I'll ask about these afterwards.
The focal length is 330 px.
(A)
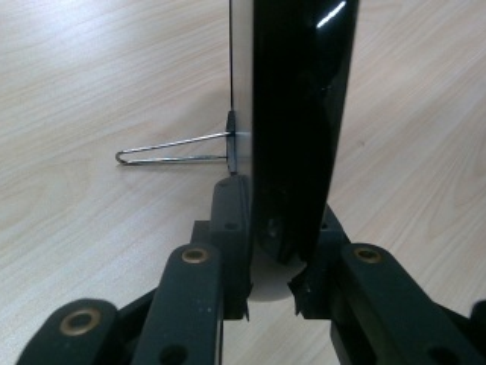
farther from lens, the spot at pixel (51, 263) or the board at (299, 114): The spot at pixel (51, 263)
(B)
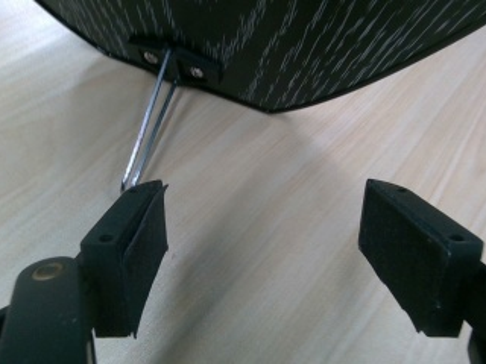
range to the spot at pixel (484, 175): 7.4 inches
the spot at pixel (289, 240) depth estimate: 6.0 inches
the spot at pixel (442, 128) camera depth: 7.8 inches
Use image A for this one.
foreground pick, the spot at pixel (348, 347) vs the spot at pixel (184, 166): The spot at pixel (348, 347)
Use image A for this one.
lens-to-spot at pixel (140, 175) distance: 8.0 inches
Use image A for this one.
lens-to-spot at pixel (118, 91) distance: 9.1 inches
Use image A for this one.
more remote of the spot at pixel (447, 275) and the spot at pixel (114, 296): The spot at pixel (447, 275)
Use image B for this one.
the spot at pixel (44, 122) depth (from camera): 6.1 inches
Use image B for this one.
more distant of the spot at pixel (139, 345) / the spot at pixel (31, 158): The spot at pixel (31, 158)
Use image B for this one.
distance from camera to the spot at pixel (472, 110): 8.3 inches
